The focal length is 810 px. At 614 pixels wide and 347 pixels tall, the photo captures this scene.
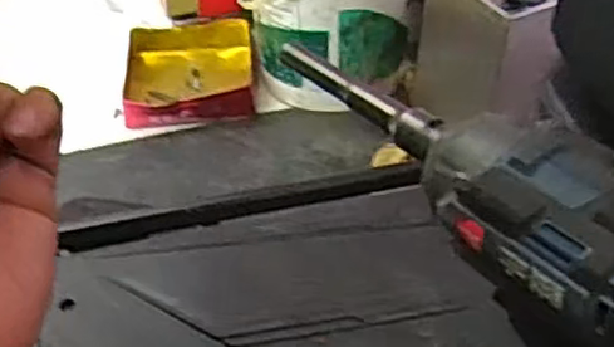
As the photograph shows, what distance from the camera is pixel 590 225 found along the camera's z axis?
0.332 meters

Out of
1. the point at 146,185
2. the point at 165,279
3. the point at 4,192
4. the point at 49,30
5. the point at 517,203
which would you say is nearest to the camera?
the point at 4,192

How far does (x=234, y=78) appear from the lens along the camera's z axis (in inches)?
58.30

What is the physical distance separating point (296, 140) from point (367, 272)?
683 millimetres

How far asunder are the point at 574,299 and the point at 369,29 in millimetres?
1043

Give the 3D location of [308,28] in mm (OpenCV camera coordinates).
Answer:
(1, -238, 1337)

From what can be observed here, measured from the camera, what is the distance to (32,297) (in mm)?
291

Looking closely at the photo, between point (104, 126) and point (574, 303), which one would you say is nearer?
point (574, 303)

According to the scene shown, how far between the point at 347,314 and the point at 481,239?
11.40 inches

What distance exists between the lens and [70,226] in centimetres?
76.0

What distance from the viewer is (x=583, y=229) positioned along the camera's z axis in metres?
0.333

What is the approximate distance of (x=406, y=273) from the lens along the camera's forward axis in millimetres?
698

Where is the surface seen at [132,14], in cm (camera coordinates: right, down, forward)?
(-37.5, -34.3, 170.4)

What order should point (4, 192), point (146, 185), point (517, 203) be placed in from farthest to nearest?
point (146, 185), point (517, 203), point (4, 192)

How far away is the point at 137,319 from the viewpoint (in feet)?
2.086

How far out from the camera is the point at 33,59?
1.536 m

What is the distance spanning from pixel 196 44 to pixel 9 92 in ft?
4.209

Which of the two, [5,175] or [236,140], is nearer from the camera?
[5,175]

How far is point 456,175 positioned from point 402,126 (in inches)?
2.35

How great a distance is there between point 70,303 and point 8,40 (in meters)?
1.095

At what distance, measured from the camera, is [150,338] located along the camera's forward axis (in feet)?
2.049

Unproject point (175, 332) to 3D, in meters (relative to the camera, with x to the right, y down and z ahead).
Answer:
(-0.103, 0.124, 0.628)
